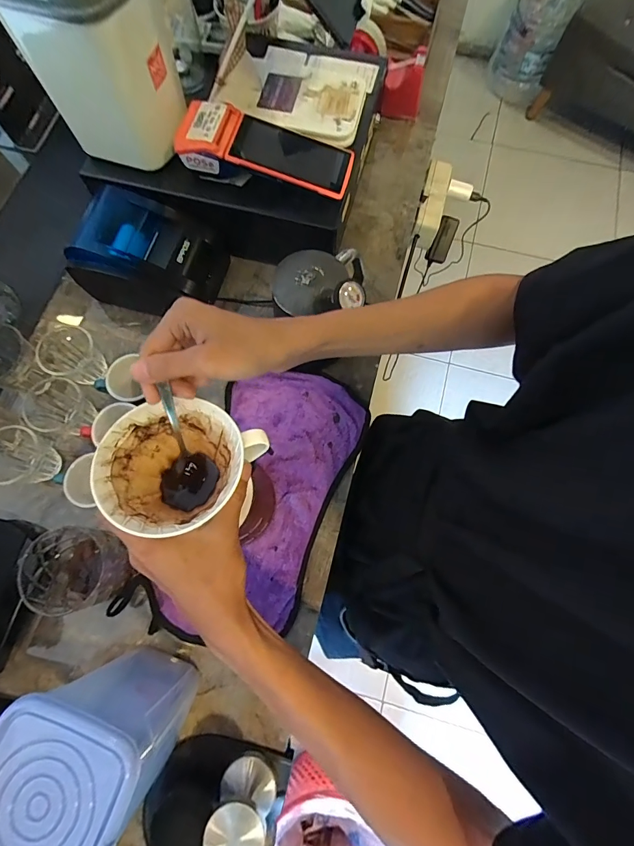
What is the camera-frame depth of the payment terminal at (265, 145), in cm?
50.2
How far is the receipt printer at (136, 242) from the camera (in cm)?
53.5
